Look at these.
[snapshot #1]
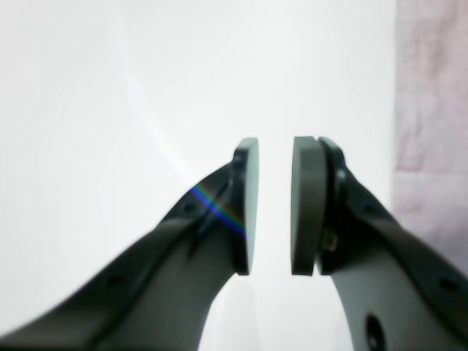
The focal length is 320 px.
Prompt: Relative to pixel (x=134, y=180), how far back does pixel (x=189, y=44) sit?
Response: 5.8 cm.

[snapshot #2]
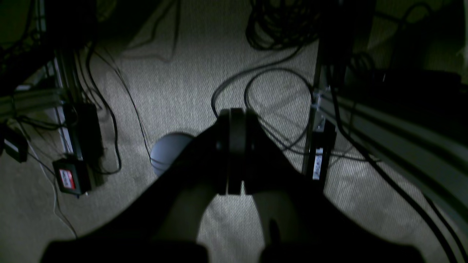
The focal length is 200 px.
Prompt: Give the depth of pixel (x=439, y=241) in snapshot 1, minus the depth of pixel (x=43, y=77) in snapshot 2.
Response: -69.1 cm.

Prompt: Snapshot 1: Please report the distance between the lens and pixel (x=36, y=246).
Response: 30.8 cm.

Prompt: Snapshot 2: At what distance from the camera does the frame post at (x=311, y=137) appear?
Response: 83.9 cm.

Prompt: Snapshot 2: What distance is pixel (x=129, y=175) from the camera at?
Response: 112.5 cm.

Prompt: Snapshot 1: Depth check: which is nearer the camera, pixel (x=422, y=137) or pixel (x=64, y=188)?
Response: Pixel (x=422, y=137).

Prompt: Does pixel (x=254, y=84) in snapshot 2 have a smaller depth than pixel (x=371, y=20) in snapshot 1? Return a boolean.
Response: False

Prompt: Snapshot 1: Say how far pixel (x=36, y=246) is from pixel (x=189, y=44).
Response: 24.8 cm.

